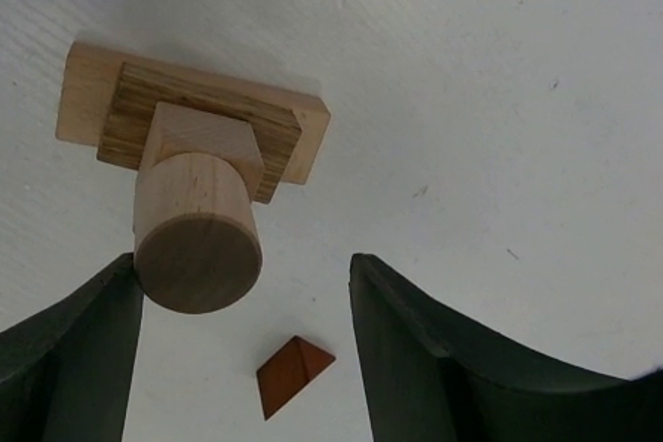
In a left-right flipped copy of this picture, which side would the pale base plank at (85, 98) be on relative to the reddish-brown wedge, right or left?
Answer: right
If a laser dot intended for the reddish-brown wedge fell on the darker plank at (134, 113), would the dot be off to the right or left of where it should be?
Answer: left
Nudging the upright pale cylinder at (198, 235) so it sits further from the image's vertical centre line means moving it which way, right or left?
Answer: left
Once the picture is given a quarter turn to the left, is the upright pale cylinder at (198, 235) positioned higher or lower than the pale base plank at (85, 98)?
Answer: higher
